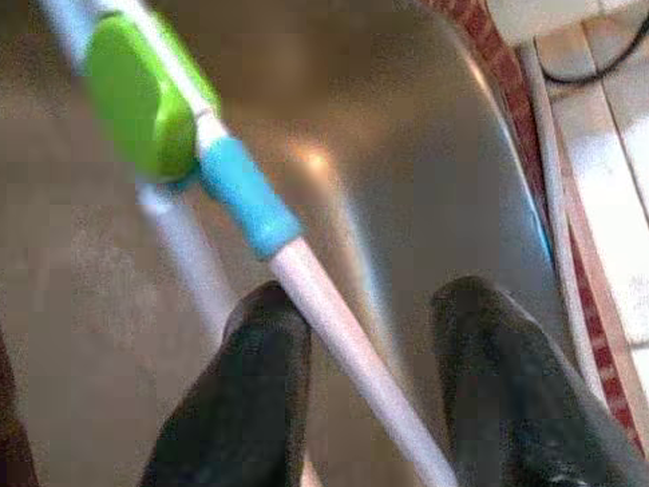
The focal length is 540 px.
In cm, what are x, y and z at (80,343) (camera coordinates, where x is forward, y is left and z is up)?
(25.1, 11.4, -4.7)

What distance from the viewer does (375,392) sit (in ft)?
0.304

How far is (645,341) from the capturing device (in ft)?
1.250

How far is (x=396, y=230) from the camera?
37.7 centimetres

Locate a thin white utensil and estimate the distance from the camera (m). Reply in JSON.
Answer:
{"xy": [249, 216], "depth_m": 0.082}

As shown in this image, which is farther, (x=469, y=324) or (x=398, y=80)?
(x=398, y=80)

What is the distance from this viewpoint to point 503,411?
0.062 meters

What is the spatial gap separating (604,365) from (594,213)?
0.120m

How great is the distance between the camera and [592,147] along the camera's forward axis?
1.276 feet

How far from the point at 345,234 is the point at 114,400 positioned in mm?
195

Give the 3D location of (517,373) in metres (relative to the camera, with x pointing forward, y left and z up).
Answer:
(0.065, -0.024, -0.016)

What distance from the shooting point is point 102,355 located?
25.6cm

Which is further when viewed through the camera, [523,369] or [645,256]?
[645,256]

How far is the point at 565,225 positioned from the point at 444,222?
74 millimetres

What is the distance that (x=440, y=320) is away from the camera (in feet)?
0.300

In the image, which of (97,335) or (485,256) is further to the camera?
(485,256)

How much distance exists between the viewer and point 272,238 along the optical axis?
0.080m
